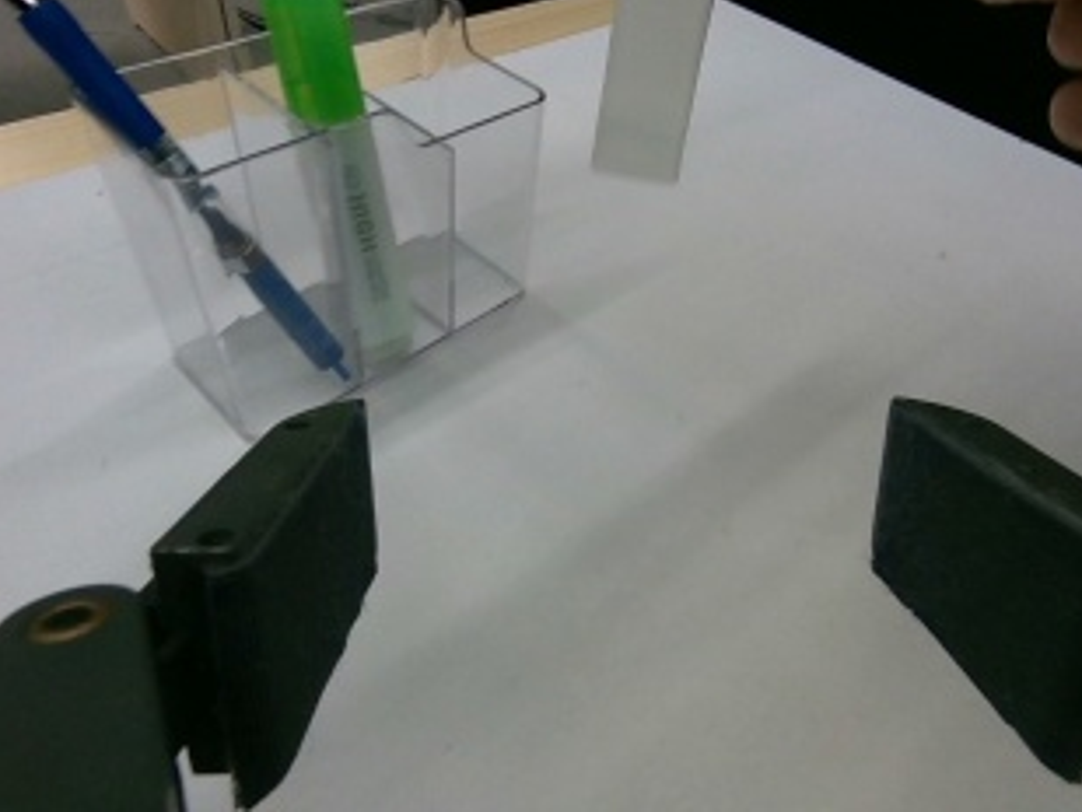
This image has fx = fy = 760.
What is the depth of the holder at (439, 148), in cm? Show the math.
True size: about 13.2 cm
Edges: (144, 271), (538, 116)
Apparent size = sqrt((538 - 144)^2 + (271 - 116)^2) = 423 px
Depth = focal length * true size / apparent size = 760 * 13.2 / 423 = 23.7 cm
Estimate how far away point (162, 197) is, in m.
0.18
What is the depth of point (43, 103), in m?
1.61
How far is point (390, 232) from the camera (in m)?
0.23
